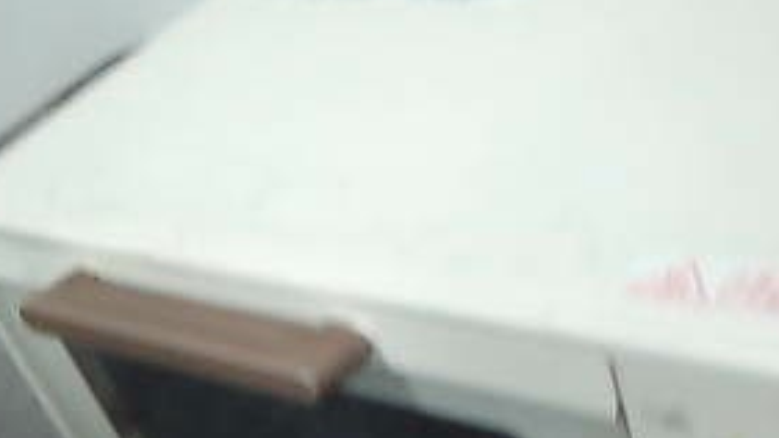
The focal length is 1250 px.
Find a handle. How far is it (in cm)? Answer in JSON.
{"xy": [259, 353], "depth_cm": 37.2}
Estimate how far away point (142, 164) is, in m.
0.46
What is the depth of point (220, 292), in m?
0.40
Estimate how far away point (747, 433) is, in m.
0.30
